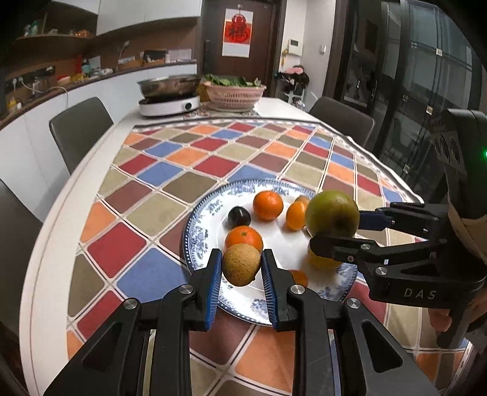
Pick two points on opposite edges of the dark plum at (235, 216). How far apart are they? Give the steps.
Real size ≈ 2.8 cm
Opposite edges: (227, 218), (250, 215)
Apparent size = √((250 - 227)² + (218 - 215)²) = 23 px
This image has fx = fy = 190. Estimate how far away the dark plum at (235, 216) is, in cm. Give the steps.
Distance from the camera = focal length · real size / apparent size = 190 · 2.8 / 23 = 23.1 cm
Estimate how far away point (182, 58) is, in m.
1.413
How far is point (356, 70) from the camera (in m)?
1.643
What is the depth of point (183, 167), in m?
0.338
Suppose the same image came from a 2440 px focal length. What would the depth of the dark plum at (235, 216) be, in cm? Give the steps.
Distance from the camera = focal length · real size / apparent size = 2440 · 2.8 / 23 = 297.0 cm
